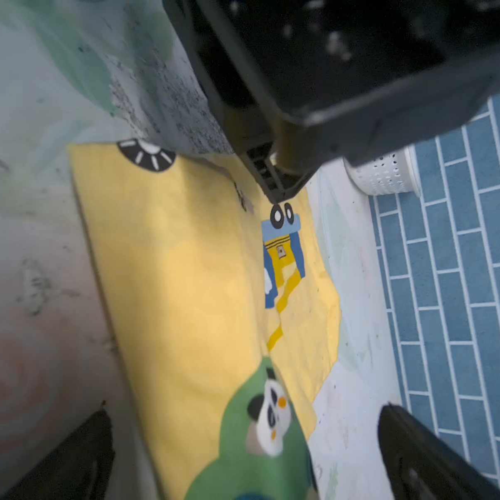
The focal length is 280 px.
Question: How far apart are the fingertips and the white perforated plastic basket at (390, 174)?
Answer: 446 millimeters.

